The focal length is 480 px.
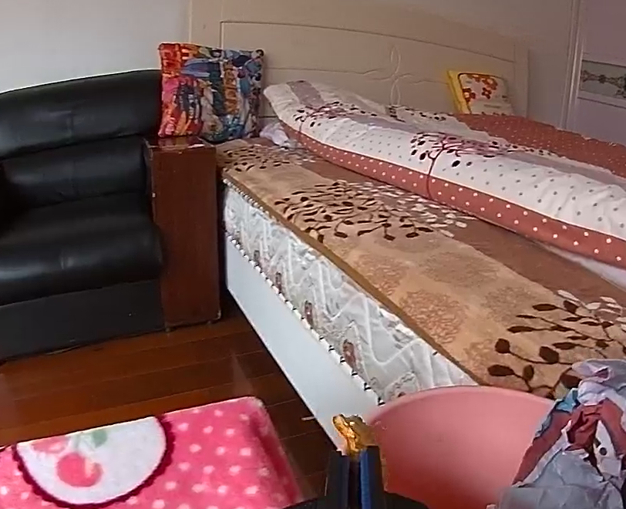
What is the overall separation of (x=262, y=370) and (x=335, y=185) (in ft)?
1.767

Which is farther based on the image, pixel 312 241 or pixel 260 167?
pixel 260 167

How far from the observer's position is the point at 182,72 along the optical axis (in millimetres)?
1590

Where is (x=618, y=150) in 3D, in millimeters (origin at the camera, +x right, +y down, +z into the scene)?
(1132, -447, 1508)

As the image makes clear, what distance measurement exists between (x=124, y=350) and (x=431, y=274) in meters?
1.021

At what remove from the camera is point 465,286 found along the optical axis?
1.870 ft

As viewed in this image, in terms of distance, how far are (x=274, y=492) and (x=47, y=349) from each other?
1242 mm

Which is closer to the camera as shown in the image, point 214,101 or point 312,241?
point 312,241

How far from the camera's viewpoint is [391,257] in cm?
66.3

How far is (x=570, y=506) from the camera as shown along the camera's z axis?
4.98 inches

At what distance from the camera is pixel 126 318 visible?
131.8cm

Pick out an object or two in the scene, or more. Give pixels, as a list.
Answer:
- small orange scrap (350, 429)

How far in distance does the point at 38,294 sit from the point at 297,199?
780 millimetres

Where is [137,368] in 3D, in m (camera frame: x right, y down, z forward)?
(-0.492, 0.298, 1.230)

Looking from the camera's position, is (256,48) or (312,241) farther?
(256,48)

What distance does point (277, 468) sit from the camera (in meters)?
0.302

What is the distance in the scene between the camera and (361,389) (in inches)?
28.42

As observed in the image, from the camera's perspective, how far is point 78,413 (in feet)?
3.424
